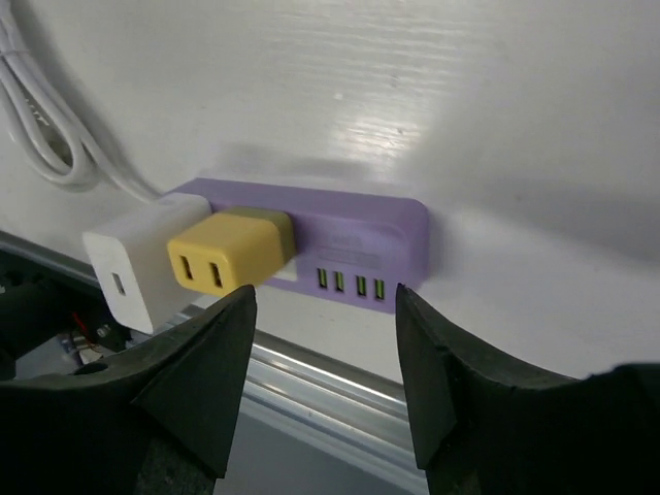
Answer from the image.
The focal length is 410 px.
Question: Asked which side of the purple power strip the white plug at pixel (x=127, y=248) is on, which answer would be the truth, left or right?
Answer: left

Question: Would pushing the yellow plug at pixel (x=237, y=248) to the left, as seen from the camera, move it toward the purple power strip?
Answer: no

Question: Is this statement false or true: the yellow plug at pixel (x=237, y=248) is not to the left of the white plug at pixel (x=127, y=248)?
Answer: true

